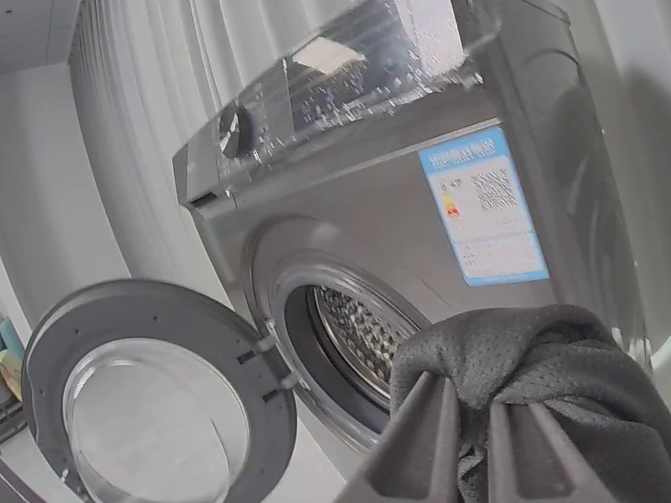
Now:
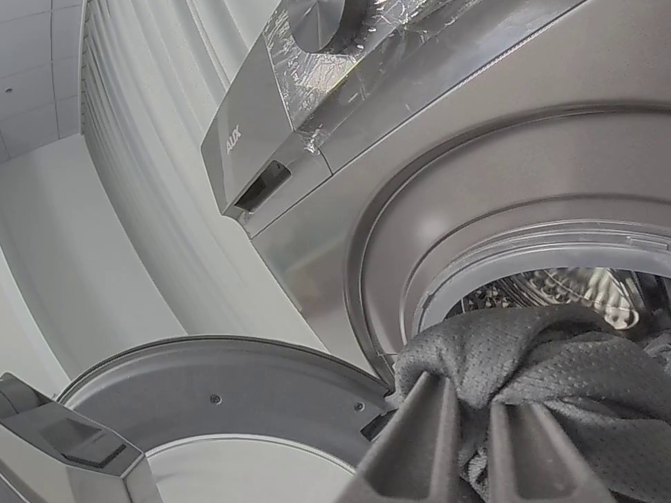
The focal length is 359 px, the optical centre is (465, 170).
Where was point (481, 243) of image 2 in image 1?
[299, 264]
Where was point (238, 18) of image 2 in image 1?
[226, 15]
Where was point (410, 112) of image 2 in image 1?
[267, 196]
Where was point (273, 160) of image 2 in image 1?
[210, 191]
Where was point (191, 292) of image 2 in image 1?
[142, 238]
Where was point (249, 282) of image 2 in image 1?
[197, 240]
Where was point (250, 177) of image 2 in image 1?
[199, 193]
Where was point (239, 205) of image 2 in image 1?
[191, 203]
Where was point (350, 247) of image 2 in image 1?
[244, 247]
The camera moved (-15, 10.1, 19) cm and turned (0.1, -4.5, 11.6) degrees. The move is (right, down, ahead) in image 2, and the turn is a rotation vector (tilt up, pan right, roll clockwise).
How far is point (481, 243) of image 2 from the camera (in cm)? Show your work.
In image 1: (299, 264)
Lens distortion: too large to triangulate
Depth by eye ≈ 22.3 cm
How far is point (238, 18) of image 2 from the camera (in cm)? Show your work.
In image 1: (226, 15)
Lens distortion: too large to triangulate
Depth by eye ≈ 97.5 cm
